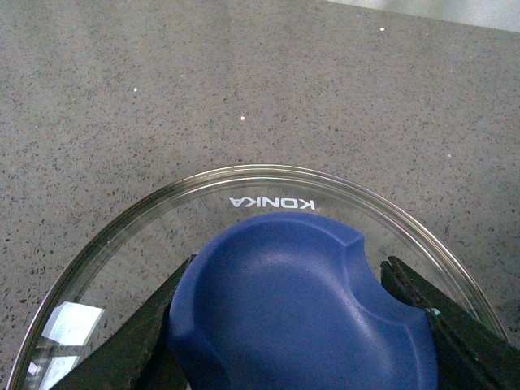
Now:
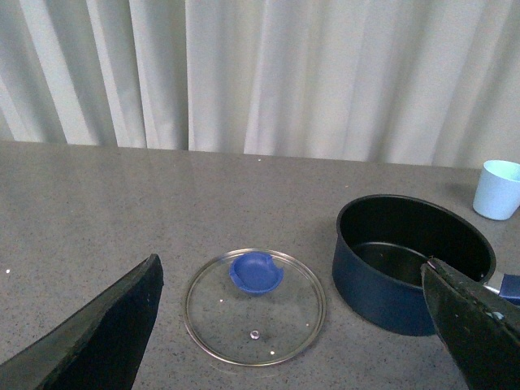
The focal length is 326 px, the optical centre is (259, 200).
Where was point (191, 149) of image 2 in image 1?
out of view
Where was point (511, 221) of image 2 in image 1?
out of view
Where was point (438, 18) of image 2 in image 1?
out of view
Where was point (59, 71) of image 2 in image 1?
out of view
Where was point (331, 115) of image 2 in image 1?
out of view
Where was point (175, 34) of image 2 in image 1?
out of view
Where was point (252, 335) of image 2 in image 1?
out of view
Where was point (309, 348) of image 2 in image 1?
out of view
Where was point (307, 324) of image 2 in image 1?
out of view
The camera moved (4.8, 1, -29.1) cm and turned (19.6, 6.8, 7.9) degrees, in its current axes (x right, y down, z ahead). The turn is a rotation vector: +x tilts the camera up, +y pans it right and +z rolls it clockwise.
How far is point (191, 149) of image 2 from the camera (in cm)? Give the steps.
In image 1: out of view, so can't triangulate
Depth by eye ≈ 74.6 cm
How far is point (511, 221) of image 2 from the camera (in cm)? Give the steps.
In image 1: out of view, so can't triangulate
Depth by eye ≈ 54.6 cm
